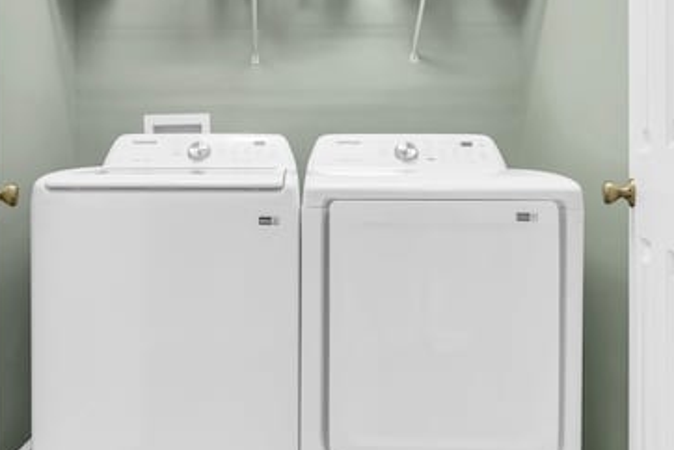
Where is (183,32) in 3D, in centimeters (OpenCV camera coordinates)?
(-53, -67, 240)

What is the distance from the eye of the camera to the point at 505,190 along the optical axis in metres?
1.67

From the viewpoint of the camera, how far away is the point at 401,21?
8.06 ft

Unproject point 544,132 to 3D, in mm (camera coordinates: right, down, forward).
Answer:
(649, -294, 2296)

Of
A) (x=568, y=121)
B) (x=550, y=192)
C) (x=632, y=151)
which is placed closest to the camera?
(x=632, y=151)

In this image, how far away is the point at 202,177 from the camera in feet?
5.54

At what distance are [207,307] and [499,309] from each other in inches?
26.6

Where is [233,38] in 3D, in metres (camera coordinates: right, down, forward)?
(-0.36, -0.65, 2.42)

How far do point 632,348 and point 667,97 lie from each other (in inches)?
18.8

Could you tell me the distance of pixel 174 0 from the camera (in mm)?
2382

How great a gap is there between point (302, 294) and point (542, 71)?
3.75 ft

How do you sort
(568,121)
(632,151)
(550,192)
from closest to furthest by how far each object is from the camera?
(632,151), (550,192), (568,121)

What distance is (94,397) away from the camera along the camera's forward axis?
1.67 meters

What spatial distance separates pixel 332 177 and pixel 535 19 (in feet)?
3.35

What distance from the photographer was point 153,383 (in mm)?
1677

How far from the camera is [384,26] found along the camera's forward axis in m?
2.45

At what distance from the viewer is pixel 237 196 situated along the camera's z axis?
1660 mm

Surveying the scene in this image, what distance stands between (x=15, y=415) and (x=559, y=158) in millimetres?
1766

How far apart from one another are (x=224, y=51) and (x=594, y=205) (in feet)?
4.22

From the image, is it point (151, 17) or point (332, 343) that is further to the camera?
point (151, 17)

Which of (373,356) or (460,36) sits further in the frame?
(460,36)

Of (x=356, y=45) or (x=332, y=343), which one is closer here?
(x=332, y=343)

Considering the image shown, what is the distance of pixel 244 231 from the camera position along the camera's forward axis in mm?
1665
